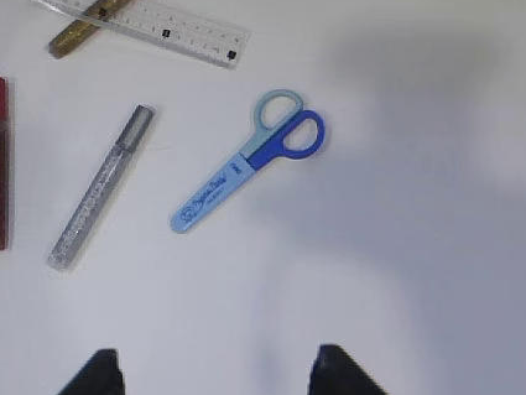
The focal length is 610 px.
Query: What distance along the pointing axis separates the jaws from the blue scissors located at [264, 147]? (Unit: centimeters)
Result: 29.1 centimeters.
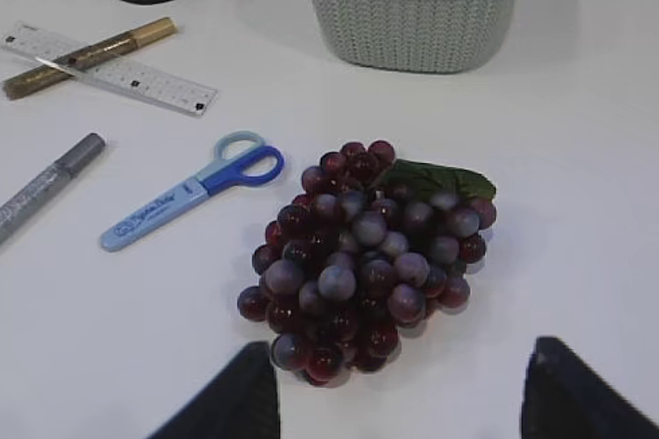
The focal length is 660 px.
Query: What distance along the pointing axis separates the jaws from the ruler located at [127, 77]? (Unit: centimeters)
Result: 39.5 centimeters.
